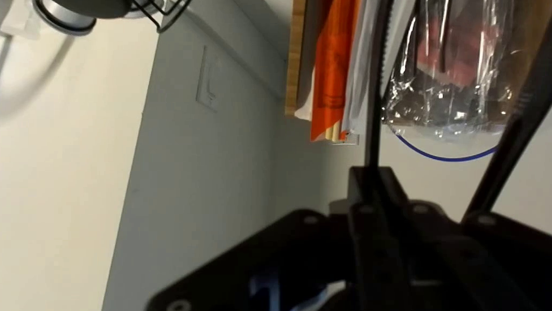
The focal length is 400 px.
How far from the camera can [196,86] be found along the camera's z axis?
2.433 ft

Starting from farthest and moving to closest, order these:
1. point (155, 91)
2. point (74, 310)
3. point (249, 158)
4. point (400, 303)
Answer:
point (249, 158), point (155, 91), point (74, 310), point (400, 303)

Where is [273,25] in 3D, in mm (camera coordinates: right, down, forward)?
(-6, -297, 900)

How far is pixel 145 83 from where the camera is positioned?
2.112 feet

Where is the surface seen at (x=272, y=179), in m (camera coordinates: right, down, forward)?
(-0.009, 0.061, 0.999)

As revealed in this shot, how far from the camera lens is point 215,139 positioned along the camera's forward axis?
0.79 metres

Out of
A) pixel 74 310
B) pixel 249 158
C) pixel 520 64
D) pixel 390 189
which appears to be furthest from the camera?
pixel 249 158

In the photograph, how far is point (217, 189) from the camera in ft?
2.61

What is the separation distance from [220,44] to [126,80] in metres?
0.22

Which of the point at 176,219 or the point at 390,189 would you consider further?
the point at 176,219

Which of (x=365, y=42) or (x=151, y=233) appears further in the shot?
(x=151, y=233)

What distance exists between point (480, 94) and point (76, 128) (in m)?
0.64

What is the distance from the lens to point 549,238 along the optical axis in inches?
4.24

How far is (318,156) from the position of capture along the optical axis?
97.6 cm

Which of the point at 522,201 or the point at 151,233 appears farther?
the point at 522,201

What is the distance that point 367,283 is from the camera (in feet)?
0.28

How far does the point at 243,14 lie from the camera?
0.87m

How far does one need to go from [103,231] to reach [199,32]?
39.4 centimetres

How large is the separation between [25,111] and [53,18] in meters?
0.52

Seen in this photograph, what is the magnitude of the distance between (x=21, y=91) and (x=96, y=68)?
0.20 meters

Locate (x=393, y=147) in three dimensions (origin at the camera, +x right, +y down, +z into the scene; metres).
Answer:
(0.270, -0.017, 0.891)

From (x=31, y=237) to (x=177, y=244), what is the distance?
0.23 meters

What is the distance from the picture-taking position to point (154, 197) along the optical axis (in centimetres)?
64.3
